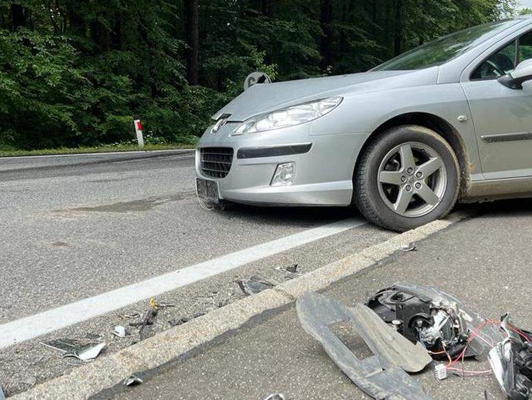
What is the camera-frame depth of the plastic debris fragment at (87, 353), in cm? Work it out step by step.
Edge pixels: (64, 356), (105, 343)
Real size parallel to the image plane ≈ 16.4 cm
Size in the image = √((105 - 64)² + (356 - 343)²) = 43 px
Focal length ≈ 560 px
Distance from the camera = focal length × real size / size in the image = 560 × 16.4 / 43 = 213.6 cm
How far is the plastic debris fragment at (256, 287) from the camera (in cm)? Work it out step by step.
Edge pixels: (242, 293), (275, 283)
Real size parallel to the image plane ≈ 17.4 cm
Size in the image = √((275 - 242)² + (293 - 283)²) = 34 px
Distance from the camera = focal length × real size / size in the image = 560 × 17.4 / 34 = 286.6 cm
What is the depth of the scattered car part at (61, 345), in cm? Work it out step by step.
Edge pixels: (42, 345), (82, 345)
Real size parallel to the image plane ≈ 15.3 cm
Size in the image = 82 - 42 = 40 px
Distance from the camera = focal length × real size / size in the image = 560 × 15.3 / 40 = 214.2 cm
